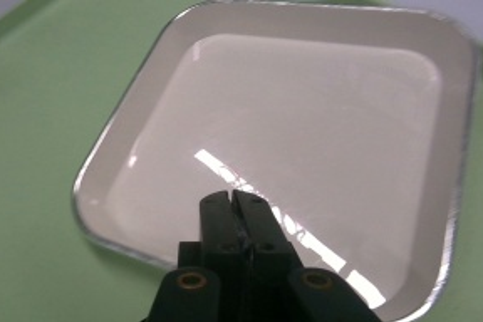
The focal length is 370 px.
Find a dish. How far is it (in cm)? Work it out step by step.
Pixel: (314, 109)
Opposite edges: (125, 95), (459, 182)
Size in pixels = √((459 − 125)² + (182 − 95)²) = 345 px
Real size ≈ 16.2 cm
Distance = focal length × real size ÷ size in pixels = 370 × 16.2 ÷ 345 = 17.4 cm
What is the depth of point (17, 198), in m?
0.20
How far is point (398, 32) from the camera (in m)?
0.18
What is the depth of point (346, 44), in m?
0.19
